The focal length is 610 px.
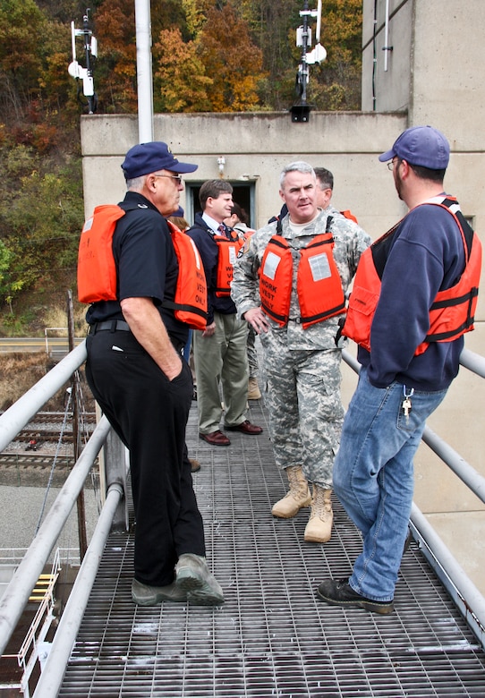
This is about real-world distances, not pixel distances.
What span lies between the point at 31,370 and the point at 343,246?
2589 cm

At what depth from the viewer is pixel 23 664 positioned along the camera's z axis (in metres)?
8.10

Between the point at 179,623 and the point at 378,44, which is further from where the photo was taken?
the point at 378,44

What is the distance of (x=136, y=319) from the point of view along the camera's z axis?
7.28 ft

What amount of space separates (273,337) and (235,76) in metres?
34.0

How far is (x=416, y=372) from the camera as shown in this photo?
2191 millimetres

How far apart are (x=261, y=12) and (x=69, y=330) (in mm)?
38378

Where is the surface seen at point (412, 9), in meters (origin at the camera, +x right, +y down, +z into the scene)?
(2.37, -4.72, 8.43)

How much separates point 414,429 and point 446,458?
0.90 ft

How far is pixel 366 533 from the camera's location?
252 cm

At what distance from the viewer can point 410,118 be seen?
8773 mm

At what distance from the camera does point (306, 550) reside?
313 centimetres

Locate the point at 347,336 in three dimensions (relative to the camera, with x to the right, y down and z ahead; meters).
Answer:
(0.42, -0.05, 2.45)

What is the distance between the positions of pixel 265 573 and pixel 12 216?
37477 mm

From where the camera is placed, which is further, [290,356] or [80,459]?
[290,356]

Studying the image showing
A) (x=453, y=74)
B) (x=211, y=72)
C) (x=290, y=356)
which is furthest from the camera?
(x=211, y=72)

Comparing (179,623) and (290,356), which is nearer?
(179,623)

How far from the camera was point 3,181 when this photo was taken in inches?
1496

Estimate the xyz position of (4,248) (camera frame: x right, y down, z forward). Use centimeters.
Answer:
(-1382, -584, 3519)

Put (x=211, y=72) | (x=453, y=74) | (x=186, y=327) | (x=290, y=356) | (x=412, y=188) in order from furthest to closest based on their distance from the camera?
(x=211, y=72) > (x=453, y=74) > (x=290, y=356) > (x=186, y=327) > (x=412, y=188)

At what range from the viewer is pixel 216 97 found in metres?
33.5

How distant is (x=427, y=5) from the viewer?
8.41m

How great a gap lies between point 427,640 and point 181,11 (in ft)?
137
